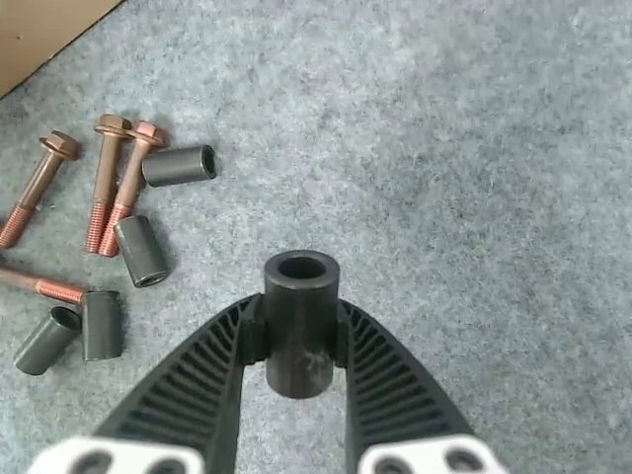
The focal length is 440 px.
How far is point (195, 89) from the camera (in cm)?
24.5
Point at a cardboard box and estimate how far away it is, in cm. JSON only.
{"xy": [36, 27], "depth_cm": 24.6}
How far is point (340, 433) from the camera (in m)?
0.20
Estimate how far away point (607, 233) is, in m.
0.19
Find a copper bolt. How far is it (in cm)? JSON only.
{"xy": [60, 147], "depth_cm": 24.5}
